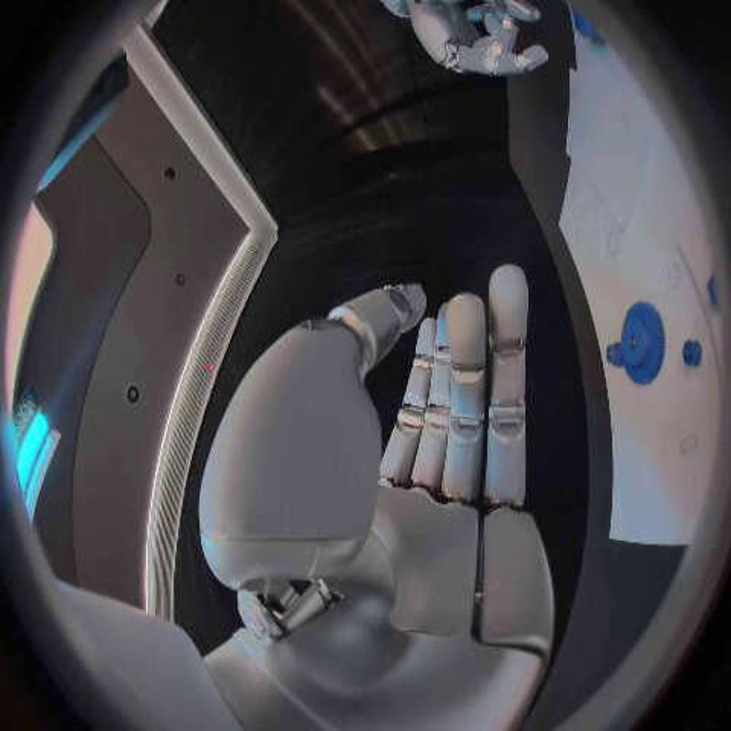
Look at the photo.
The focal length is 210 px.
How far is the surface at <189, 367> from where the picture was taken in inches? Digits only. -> 40.8
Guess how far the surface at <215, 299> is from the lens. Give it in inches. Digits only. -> 47.3
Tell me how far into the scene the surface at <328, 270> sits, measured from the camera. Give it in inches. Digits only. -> 39.5
